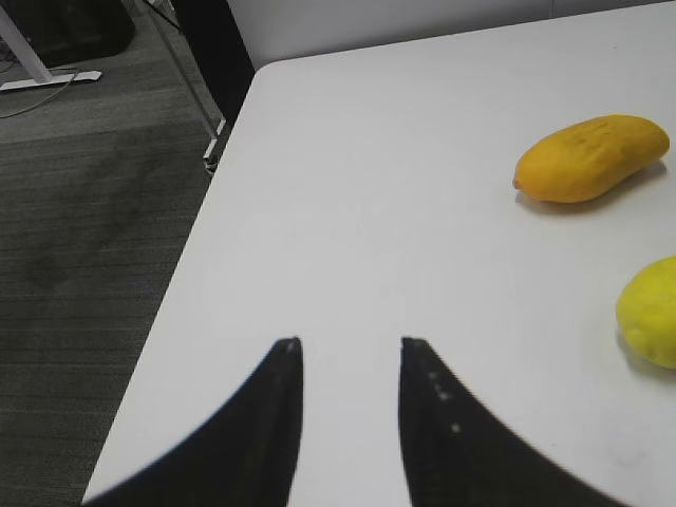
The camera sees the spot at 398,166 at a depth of 468 mm.
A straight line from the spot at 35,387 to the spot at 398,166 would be 1272 mm long.
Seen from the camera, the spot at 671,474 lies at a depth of 282 mm.
